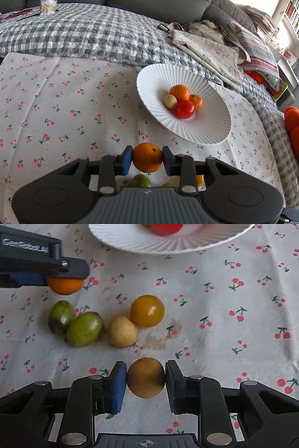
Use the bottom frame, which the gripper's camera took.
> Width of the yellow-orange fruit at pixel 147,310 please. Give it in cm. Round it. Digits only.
3
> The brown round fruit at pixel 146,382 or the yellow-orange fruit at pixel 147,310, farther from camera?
yellow-orange fruit
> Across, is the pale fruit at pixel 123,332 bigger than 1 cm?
yes
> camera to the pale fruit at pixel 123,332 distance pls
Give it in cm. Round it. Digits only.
20
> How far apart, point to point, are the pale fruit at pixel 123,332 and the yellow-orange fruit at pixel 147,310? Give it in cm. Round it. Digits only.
3
